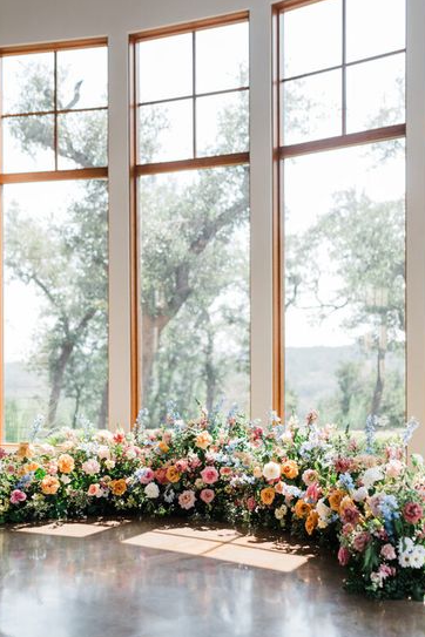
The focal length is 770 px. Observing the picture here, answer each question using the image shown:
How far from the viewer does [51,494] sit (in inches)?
200

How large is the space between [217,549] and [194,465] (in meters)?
0.90

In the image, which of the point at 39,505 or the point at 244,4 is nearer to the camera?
the point at 39,505

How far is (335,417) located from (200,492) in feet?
5.43

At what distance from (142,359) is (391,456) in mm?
3518

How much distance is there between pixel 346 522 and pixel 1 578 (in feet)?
5.55

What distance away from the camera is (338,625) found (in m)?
3.02

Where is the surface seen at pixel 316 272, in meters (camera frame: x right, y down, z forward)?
(0.86, -0.38, 6.48)

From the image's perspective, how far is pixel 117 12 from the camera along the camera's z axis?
7265mm

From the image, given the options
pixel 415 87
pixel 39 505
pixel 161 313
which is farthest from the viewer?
pixel 161 313

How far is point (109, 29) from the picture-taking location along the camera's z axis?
728 cm

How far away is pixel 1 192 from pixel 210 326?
2.52 metres

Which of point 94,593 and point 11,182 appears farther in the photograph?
point 11,182

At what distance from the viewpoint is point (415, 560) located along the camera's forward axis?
3354 millimetres

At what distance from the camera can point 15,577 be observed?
146 inches

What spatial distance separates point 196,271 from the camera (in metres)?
7.03

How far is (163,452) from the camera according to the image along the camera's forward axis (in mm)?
5247

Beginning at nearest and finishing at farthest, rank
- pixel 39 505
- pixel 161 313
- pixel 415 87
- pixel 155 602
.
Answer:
1. pixel 155 602
2. pixel 39 505
3. pixel 415 87
4. pixel 161 313

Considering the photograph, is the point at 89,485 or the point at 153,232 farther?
the point at 153,232

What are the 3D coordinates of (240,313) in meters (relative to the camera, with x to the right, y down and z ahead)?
(0.24, -0.04, 6.80)

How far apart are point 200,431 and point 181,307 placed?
6.47 ft

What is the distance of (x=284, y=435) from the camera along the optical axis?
4895 millimetres

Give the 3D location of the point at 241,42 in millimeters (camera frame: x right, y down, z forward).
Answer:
(251, -2423, 6928)
